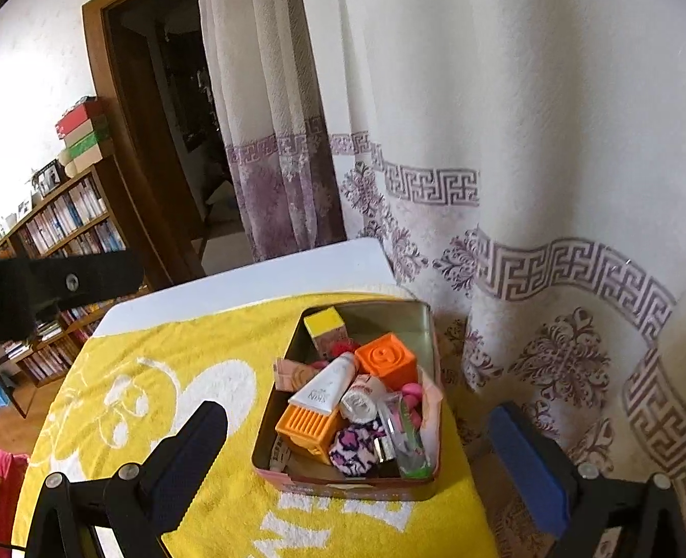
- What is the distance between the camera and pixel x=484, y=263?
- 226 mm.
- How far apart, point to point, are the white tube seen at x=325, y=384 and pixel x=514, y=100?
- 300 mm.
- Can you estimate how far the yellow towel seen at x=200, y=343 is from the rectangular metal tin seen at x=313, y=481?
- 361 mm.
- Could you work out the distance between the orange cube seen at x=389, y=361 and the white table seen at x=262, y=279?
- 403 mm.
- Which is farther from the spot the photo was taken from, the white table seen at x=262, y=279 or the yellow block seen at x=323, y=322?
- The white table.
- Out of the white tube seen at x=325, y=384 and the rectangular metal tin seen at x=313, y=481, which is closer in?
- The rectangular metal tin.
